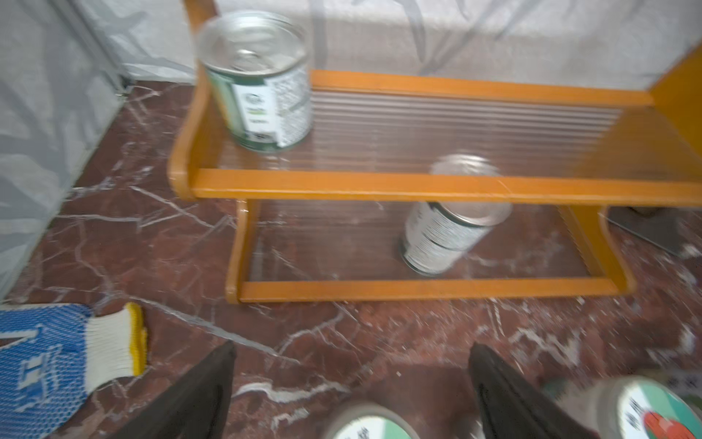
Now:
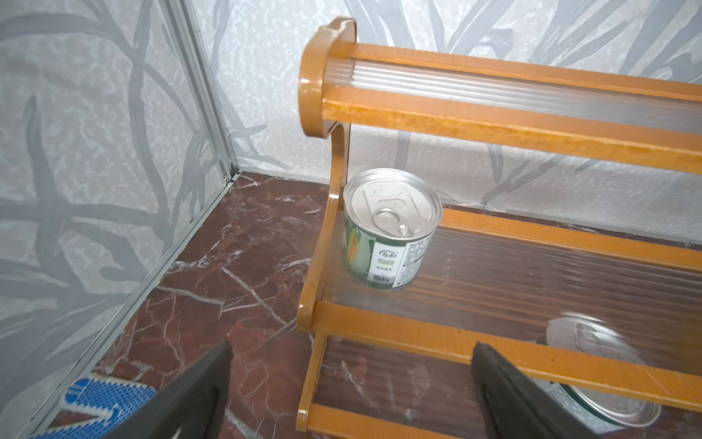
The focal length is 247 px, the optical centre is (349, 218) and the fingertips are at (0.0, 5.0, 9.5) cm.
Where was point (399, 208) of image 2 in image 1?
[261, 49]
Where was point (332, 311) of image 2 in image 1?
[214, 175]
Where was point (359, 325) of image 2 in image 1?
[245, 183]
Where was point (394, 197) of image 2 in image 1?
[255, 40]
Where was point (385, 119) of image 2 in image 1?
out of view
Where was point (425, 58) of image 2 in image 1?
out of view
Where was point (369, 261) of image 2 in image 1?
[240, 114]
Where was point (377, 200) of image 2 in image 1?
[236, 44]
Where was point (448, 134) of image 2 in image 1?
out of view
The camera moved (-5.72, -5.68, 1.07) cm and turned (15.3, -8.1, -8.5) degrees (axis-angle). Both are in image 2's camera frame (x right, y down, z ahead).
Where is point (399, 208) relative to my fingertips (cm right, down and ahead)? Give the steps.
Same point in image 1: (261, 49)
Lens distortion: small, but non-square pixels can throw off triangulation
Estimated depth: about 18.1 cm
Right of the camera = (x - centre x) * depth / focal length = (399 - 349) * 18.1 / 247 = 3.7 cm
Down from the camera = (y - centre y) * depth / focal length = (208 - 218) * 18.1 / 247 = -0.7 cm
From the fingertips = (right, down, depth) - fingertips = (3.7, -0.7, 18.1) - (0.0, 5.0, 9.5) = (3.7, -5.7, 8.6) cm
Is that point where the fingertips would close? no
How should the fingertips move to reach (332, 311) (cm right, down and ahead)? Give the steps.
Same point in image 1: (214, 175)
Lens distortion: small, but non-square pixels can throw off triangulation
Estimated depth: about 18.4 cm
Right of the camera: about -1.3 cm
Down from the camera: about 6.5 cm
From the fingertips = (right, down, depth) - fingertips = (-1.3, 6.5, 18.4) - (0.0, 5.0, 9.5) = (-1.3, 1.5, 8.9) cm
Is that point where the fingertips would close? no
